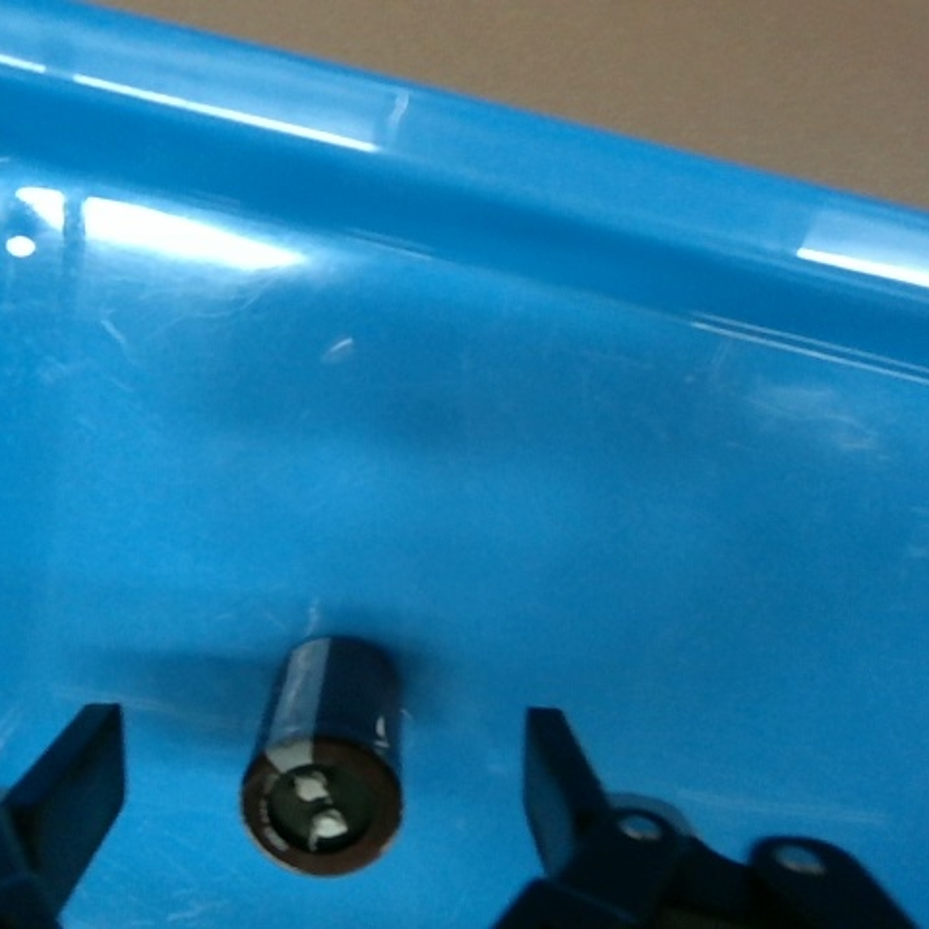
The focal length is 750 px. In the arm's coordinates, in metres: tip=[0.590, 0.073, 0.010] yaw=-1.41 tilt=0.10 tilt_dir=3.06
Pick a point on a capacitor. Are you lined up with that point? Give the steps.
Capacitor: at (326, 765)
Going straight down, the gripper lands at: (322, 756)
Offset right in the picture ≈ 0.003 m
Offset up in the picture ≈ 0.014 m
Picture right, in the arm's axes = (cos(yaw), sin(yaw)) = (cos(-1.41), sin(-1.41)) = (0.160, -0.987)
Picture up, in the arm's axes = (-sin(yaw), cos(yaw)) = (0.987, 0.160)
Move = offset right × picture right + offset up × picture up = 0.003 × (0.160, -0.987) + 0.014 × (0.987, 0.160) = (0.014, -0.001) m
Target = tip + move = (0.590, 0.073) + (0.014, -0.001) = (0.604, 0.072) m
Length of the move = √(0.014² + (-0.001)²) = 0.014 m
Lined up (within 0.02 m)? 0.014 < 0.02, so yes
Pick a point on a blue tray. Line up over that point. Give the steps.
Blue tray: at (384, 349)
Going straight down, the gripper lands at: (322, 756)
Offset right in the picture ≈ 0.015 m
Offset up in the picture ≈ 0.088 m
Picture right, in the arm's axes = (cos(yaw), sin(yaw)) = (cos(-1.41), sin(-1.41)) = (0.160, -0.987)
Picture up, in the arm's axes = (-sin(yaw), cos(yaw)) = (0.987, 0.160)
Move = offset right × picture right + offset up × picture up = 0.015 × (0.160, -0.987) + 0.088 × (0.987, 0.160) = (0.089, -0.001) m
Target = tip + move = (0.590, 0.073) + (0.089, -0.001) = (0.679, 0.072) m
Length of the move = √(0.089² + (-0.001)²) = 0.089 m
Lined up before moving (within 0.02 m)? 0.089 ≥ 0.02, so no
